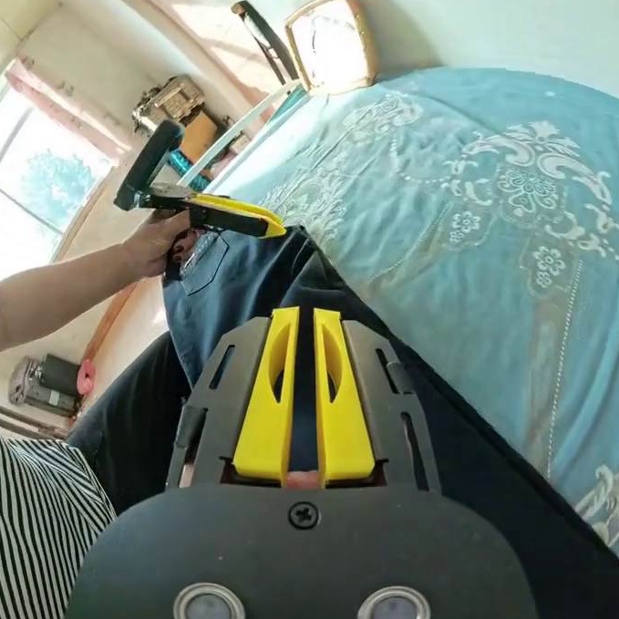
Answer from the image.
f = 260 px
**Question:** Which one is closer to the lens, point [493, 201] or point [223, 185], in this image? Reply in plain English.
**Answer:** Comparing point [493, 201] and point [223, 185], the smaller distance from the camera belongs to point [493, 201].

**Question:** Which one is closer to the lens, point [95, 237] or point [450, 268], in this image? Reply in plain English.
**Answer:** Comparing point [95, 237] and point [450, 268], the smaller distance from the camera belongs to point [450, 268].

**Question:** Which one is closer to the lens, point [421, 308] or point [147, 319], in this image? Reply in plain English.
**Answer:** Comparing point [421, 308] and point [147, 319], the smaller distance from the camera belongs to point [421, 308].

